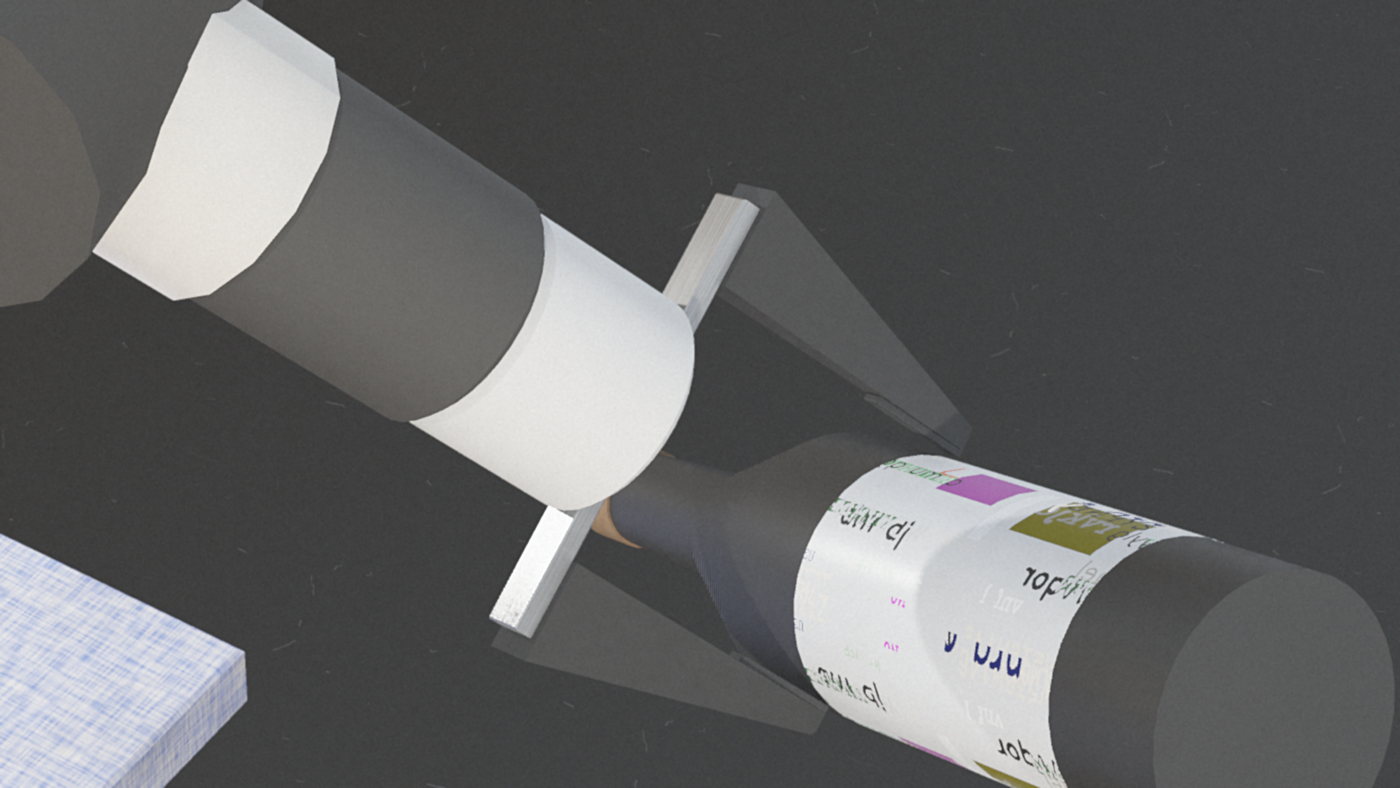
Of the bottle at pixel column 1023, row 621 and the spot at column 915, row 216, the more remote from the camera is the spot at column 915, row 216.
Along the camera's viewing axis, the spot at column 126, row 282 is 2.76m out.
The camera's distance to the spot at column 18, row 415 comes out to 2.65m.
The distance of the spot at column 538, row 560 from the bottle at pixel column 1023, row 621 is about 0.13m.
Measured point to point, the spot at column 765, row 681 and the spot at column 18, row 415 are 1.71m apart.
